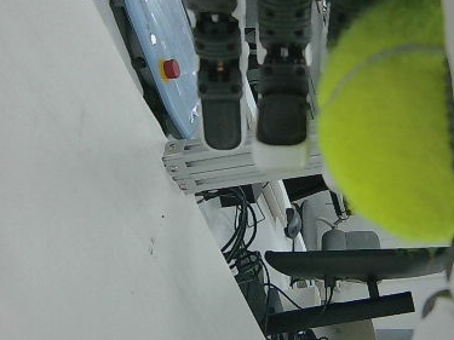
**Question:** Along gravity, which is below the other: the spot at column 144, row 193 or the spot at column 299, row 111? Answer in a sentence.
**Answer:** The one that's lower is the spot at column 144, row 193.

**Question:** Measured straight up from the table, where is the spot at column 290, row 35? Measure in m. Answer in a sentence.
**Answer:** Measured up from the table, the spot at column 290, row 35 is at 0.25 m.

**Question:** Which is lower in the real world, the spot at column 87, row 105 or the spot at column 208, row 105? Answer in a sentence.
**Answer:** The one that's lower is the spot at column 87, row 105.

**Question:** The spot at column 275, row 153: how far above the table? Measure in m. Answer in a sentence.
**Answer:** Measured up from the table, the spot at column 275, row 153 is at 0.24 m.

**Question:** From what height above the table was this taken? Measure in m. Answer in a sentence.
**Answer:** The lens's height over the table is 0.28 m.

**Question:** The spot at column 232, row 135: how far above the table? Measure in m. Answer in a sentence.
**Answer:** Measured up from the table, the spot at column 232, row 135 is at 0.22 m.

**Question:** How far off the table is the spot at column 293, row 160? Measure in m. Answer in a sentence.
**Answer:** The spot at column 293, row 160 is 0.24 m above the table.

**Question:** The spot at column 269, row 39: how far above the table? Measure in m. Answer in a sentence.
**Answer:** Relative to the table, the height of the spot at column 269, row 39 is 0.24 m.

